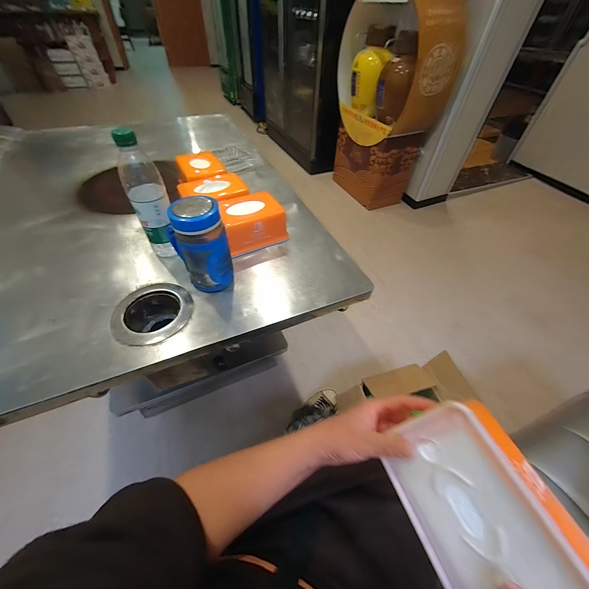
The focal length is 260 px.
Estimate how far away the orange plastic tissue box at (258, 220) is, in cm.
56.8
